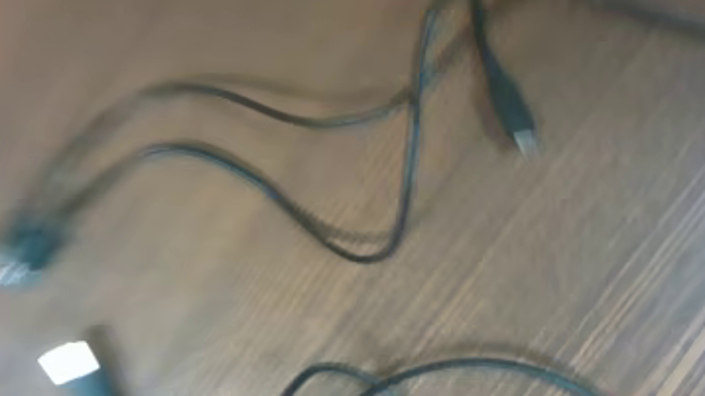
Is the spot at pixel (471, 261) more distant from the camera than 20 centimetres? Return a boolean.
True
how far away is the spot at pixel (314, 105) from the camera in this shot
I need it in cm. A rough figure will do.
28
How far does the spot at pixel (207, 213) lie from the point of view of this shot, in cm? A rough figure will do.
28
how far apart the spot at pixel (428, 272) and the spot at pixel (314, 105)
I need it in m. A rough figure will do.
0.09
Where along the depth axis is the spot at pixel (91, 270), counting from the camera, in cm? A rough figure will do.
28
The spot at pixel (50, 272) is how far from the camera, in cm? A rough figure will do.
29
